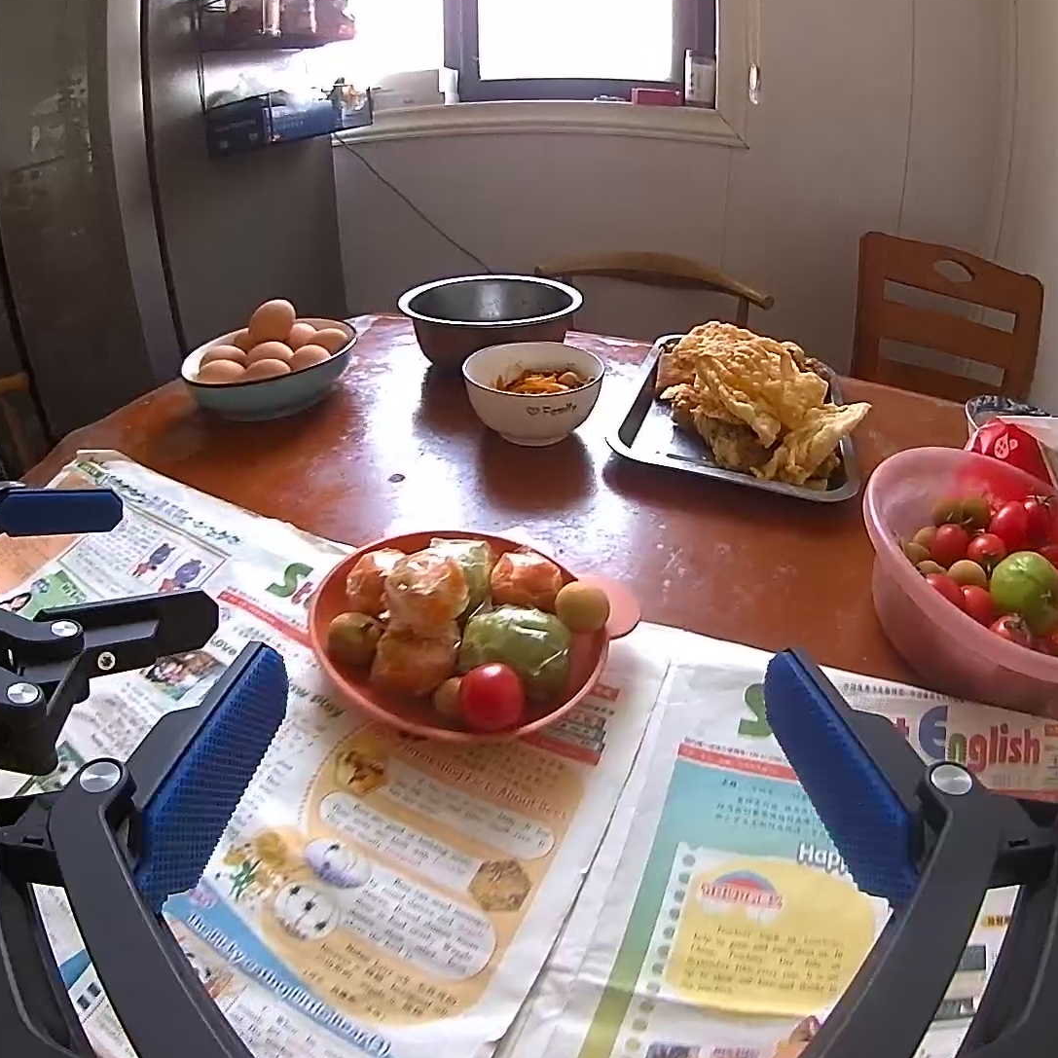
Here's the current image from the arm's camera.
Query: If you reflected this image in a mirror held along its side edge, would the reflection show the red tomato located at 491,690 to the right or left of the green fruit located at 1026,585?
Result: Right.
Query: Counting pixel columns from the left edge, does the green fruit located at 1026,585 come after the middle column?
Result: Yes.
